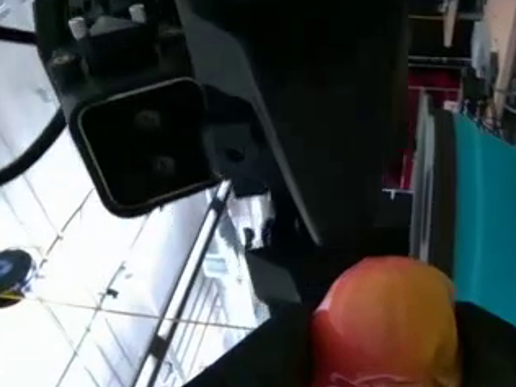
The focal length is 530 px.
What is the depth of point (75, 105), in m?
0.165
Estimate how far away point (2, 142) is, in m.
2.733
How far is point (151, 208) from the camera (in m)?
0.189
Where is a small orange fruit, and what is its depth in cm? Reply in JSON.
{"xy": [382, 329], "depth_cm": 8.5}
